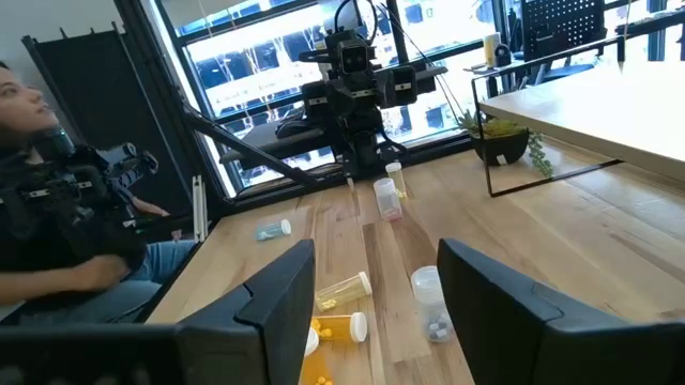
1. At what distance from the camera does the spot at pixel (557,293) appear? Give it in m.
0.070 m.
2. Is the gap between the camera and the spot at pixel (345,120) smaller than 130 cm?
Yes.
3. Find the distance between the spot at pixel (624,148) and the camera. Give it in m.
0.232 m.
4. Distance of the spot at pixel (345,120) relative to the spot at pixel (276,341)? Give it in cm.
66.8 cm.
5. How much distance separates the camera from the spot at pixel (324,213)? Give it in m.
0.638 m.
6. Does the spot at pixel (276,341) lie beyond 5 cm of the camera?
Yes.
